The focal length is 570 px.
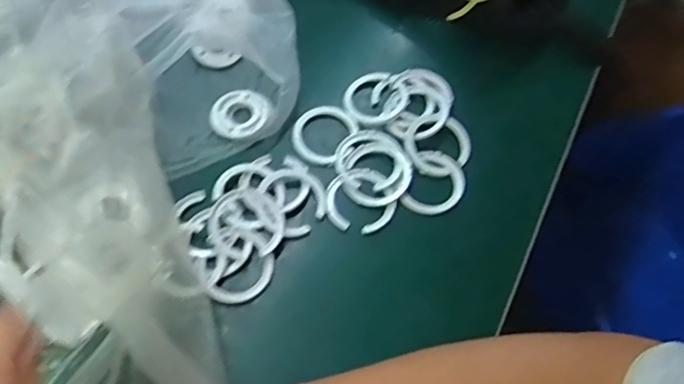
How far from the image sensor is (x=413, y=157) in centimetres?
43.7

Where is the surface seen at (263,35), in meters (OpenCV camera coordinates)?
(-0.062, -0.124, 0.451)

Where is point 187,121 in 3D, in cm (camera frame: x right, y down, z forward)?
(-12.4, -5.7, 45.7)

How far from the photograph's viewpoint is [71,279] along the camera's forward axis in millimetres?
340

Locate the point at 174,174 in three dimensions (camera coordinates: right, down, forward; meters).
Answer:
(-0.127, -0.014, 0.434)

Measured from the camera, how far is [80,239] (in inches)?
13.79

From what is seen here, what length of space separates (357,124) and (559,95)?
203mm

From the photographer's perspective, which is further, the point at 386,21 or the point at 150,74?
the point at 386,21

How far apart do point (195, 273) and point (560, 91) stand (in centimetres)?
35.9

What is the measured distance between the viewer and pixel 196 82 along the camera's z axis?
0.485 meters

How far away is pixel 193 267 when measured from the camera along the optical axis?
15.55 inches

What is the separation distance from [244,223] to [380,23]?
0.875ft

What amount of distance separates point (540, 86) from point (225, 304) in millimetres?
343

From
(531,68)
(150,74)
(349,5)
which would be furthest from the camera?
(349,5)

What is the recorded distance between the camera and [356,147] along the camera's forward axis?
0.447 metres

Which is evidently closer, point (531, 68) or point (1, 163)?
point (1, 163)

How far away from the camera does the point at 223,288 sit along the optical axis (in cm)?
39.1

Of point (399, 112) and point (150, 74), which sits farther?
point (399, 112)

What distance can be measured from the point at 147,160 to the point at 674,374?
34.0cm

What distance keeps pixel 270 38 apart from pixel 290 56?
0.021 metres

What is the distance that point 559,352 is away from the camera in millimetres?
328

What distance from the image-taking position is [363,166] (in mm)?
442

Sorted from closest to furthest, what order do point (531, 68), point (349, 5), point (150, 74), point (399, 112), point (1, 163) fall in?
point (1, 163)
point (150, 74)
point (399, 112)
point (531, 68)
point (349, 5)
